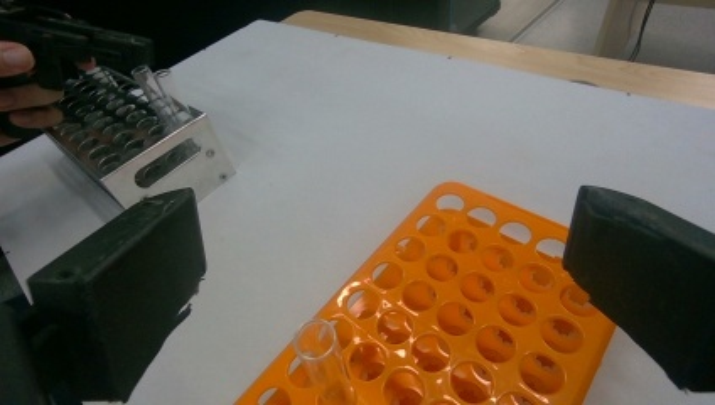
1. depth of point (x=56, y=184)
41.6 cm
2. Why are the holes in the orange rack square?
They aren't square; they're round.
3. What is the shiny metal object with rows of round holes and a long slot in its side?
It is a metal test tube rack.
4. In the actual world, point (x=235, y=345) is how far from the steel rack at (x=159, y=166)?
17.0 cm
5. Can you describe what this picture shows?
A gripper's two dark jaws reach over a white tabletop with an orange rack holding a clear tube, while a metal rack with more tubes sits near a hand at the upper left.
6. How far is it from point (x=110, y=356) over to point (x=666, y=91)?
51.5 cm
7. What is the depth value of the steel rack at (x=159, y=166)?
31.7 cm
